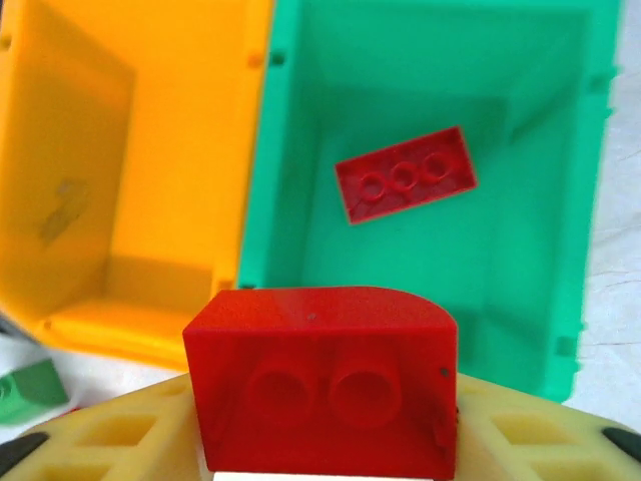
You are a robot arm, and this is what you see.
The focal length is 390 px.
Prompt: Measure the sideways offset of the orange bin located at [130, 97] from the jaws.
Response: Left: 115mm.

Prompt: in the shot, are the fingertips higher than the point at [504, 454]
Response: Yes.

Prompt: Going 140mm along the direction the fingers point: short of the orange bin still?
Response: Yes.

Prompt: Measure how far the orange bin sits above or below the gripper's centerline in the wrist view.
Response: Up: 46mm.

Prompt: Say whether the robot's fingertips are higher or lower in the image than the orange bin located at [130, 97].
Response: Lower.

